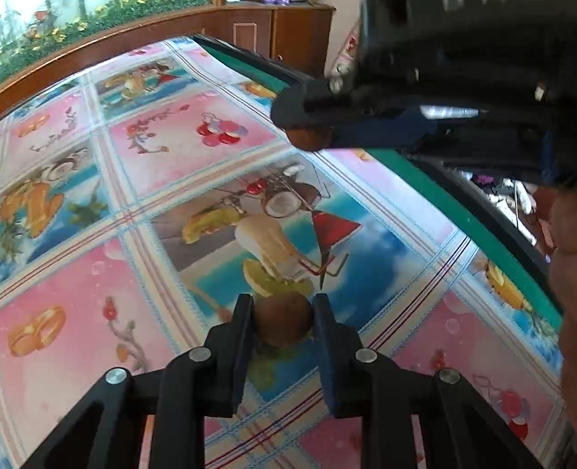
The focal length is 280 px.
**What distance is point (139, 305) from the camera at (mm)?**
128 millimetres

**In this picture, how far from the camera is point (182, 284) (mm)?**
139 millimetres

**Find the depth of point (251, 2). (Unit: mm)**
968 millimetres

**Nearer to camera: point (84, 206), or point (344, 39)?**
point (84, 206)

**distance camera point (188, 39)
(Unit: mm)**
359 millimetres

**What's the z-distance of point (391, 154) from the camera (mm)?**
225 millimetres

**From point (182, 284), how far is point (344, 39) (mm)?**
1481 millimetres

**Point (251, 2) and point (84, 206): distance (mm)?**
1341 millimetres

